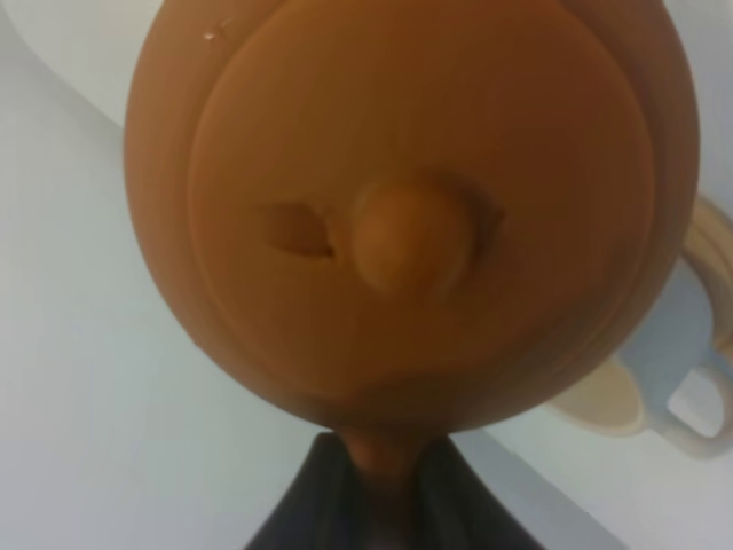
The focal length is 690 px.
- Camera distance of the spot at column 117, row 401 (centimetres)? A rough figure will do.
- 38 cm
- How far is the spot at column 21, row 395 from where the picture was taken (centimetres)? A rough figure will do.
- 38 cm
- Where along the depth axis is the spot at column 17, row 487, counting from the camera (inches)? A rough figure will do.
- 15 in
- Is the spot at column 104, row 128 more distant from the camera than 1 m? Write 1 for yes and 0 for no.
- 0
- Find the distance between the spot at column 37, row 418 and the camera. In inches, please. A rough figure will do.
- 15 in
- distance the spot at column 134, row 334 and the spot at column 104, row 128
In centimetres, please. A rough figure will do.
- 12 cm
